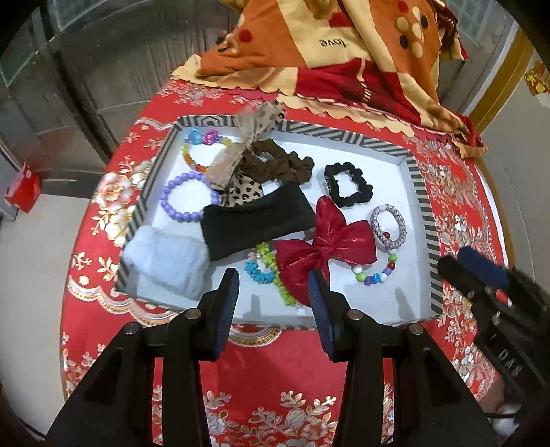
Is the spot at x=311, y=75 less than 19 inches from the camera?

yes

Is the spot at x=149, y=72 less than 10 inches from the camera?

no

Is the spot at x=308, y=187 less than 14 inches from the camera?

yes

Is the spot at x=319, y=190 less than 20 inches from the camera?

yes

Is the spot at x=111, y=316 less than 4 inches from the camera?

no

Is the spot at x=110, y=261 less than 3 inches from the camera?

no

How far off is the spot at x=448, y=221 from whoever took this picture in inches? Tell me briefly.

The camera depth at the spot at x=448, y=221 is 9.9 inches.

